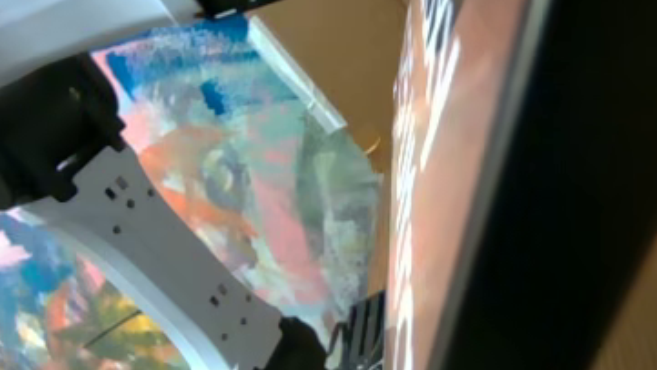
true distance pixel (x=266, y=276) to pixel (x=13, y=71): 911 millimeters
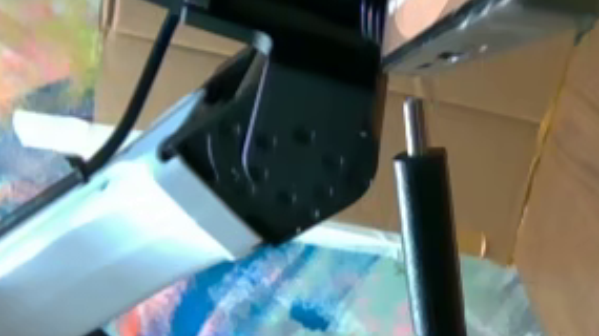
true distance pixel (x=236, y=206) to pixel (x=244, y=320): 784 millimeters
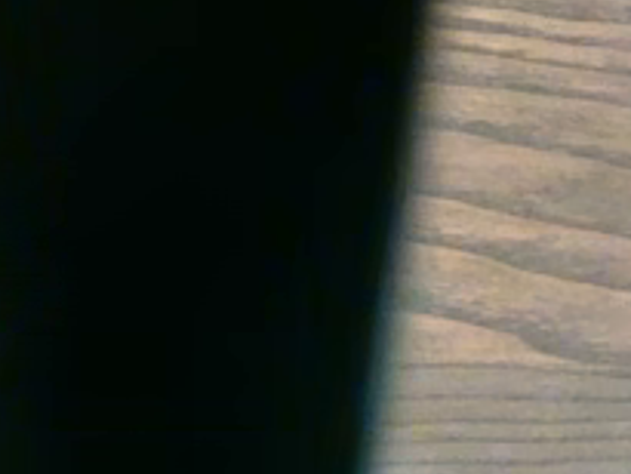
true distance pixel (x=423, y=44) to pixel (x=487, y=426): 100 millimeters
